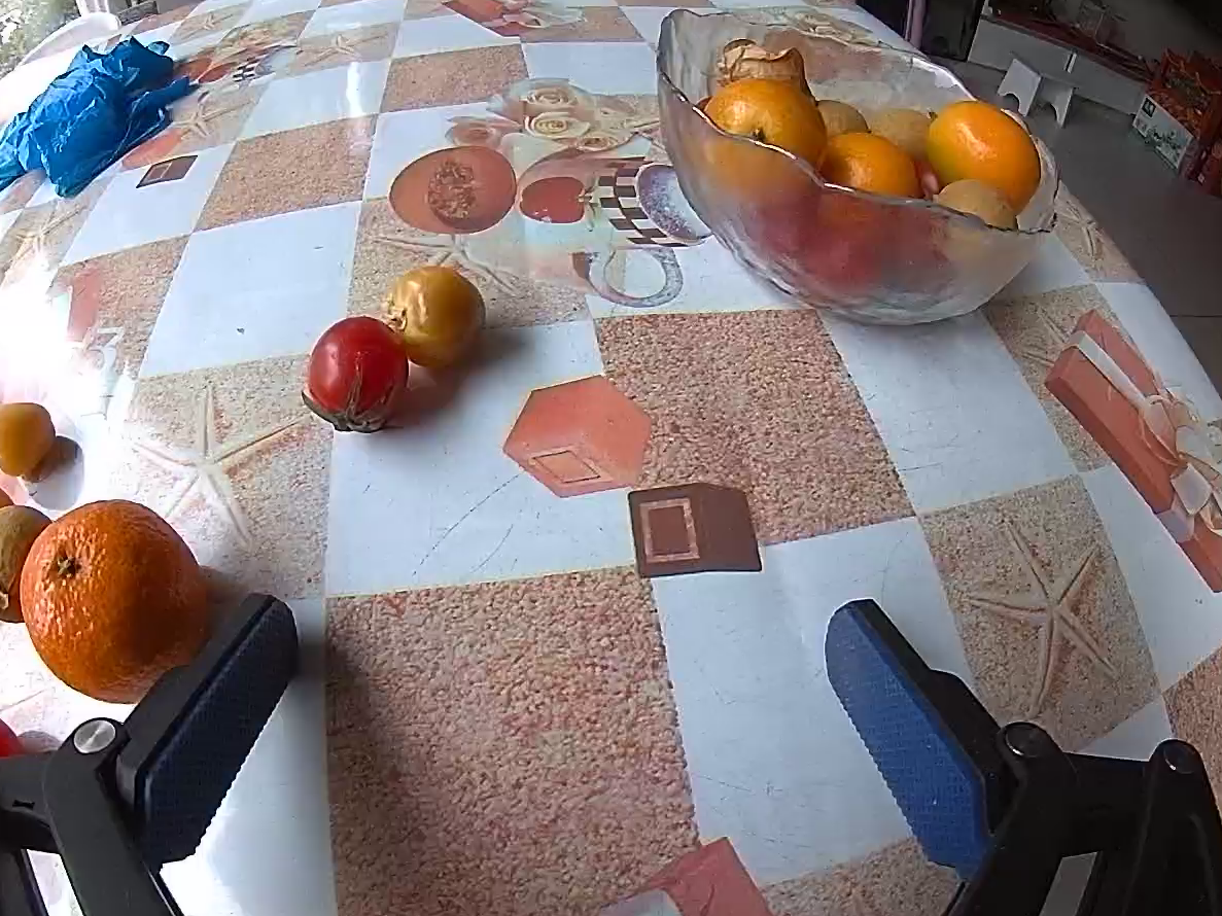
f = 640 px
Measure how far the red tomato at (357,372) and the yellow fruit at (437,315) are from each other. Best guess: 2.2 centimetres.
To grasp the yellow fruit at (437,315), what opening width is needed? 2.0 centimetres
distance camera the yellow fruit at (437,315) About 13.6 centimetres from the camera.
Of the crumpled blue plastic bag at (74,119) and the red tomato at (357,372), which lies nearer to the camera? It looks like the red tomato is nearer.
